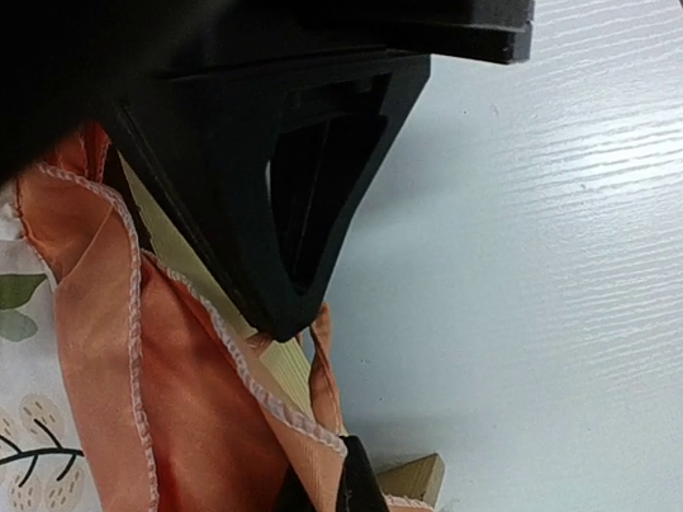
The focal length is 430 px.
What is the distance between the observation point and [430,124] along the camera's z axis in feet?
0.605

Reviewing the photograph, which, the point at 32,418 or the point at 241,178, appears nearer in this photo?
the point at 241,178

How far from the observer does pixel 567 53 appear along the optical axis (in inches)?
6.28

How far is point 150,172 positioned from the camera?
74 millimetres

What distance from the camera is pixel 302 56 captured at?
2.39 inches

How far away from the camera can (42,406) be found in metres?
0.100

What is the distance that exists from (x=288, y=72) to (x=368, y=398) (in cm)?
17.5

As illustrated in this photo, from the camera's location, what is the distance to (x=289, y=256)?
0.358 feet

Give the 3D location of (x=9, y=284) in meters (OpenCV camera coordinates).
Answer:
(-0.106, 0.011, 0.110)

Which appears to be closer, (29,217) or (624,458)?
(29,217)

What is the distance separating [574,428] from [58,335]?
210 millimetres

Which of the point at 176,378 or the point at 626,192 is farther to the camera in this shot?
the point at 626,192

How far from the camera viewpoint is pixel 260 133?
0.063 meters

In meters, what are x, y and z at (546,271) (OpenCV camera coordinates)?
(0.088, 0.008, 0.171)

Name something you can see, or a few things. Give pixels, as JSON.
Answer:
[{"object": "plywood rail", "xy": [280, 366]}]

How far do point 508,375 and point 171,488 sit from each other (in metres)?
0.146

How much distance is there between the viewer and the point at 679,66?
5.52 inches

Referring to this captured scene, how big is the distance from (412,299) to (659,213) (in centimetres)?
11.9
